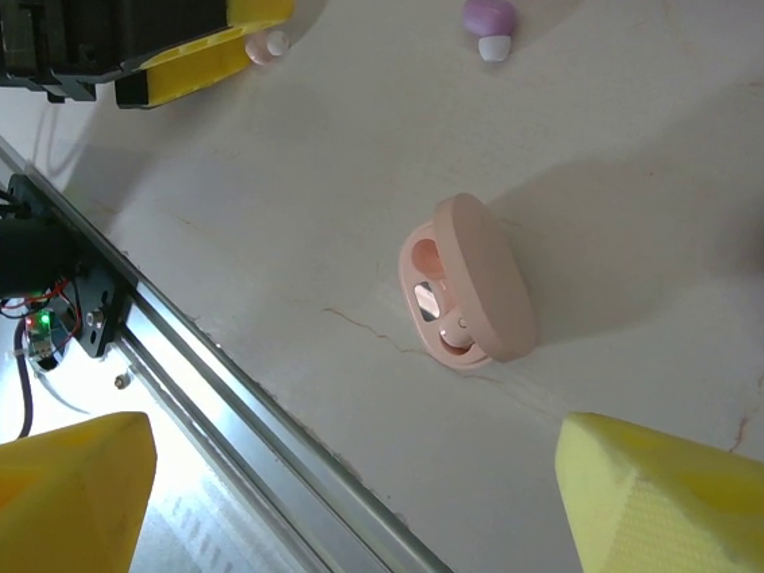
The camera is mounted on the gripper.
Direction to move the gripper sideways, away from the pink charging case at [461, 277]: left.
Best lateral move for the gripper to line up with the pale earbud at [452, 329]: right.
